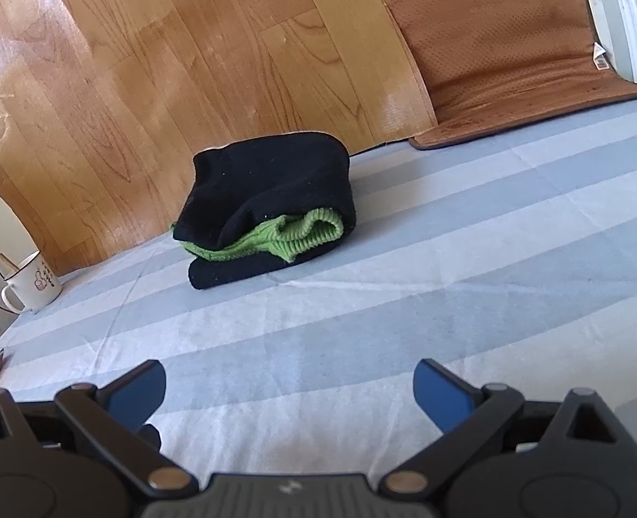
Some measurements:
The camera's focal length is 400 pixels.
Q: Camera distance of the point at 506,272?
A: 248 millimetres
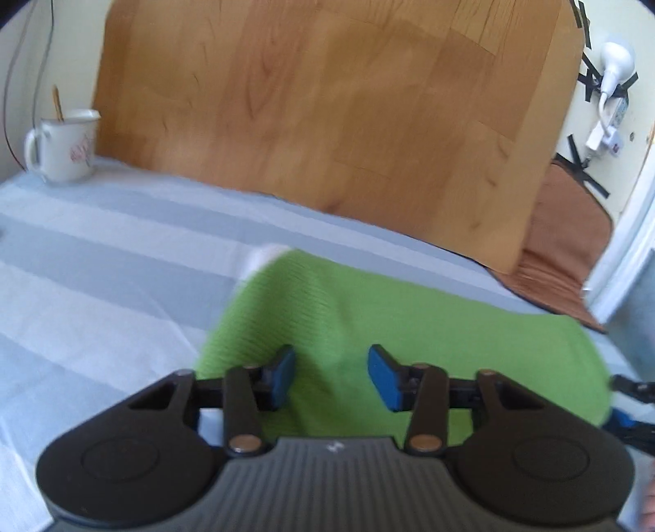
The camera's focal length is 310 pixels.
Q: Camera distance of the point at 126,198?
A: 275 millimetres
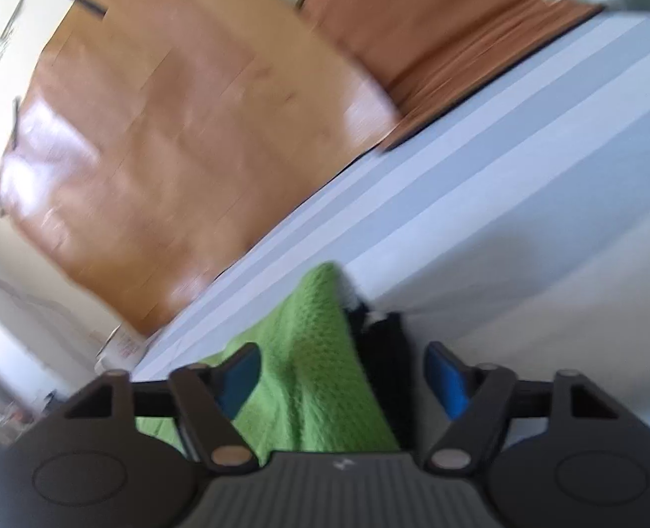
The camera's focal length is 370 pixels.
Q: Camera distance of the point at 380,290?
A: 244 millimetres
